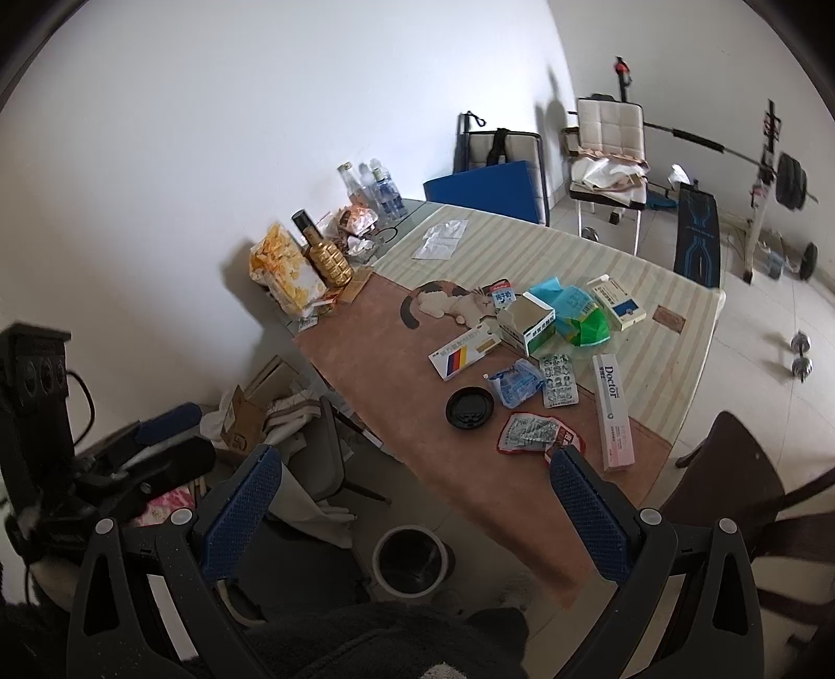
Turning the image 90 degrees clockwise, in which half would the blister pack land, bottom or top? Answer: bottom
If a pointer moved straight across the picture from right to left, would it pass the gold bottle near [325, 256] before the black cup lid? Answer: no
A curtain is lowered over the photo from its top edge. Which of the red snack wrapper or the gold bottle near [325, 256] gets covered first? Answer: the gold bottle
